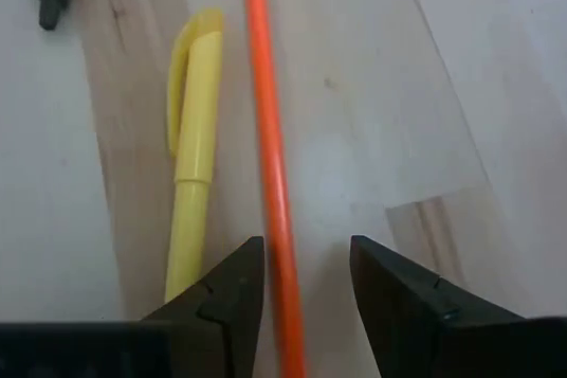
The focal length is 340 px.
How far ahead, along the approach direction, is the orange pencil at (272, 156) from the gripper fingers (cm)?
1.6 cm
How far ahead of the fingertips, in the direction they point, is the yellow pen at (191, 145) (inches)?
0.4 in
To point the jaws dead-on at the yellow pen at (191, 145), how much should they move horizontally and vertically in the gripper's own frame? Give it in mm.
Left: 36 mm, up: 31 mm
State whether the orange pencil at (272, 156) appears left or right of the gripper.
Left
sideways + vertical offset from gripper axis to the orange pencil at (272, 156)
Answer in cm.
Left: 1.1 cm, up: 2.6 cm
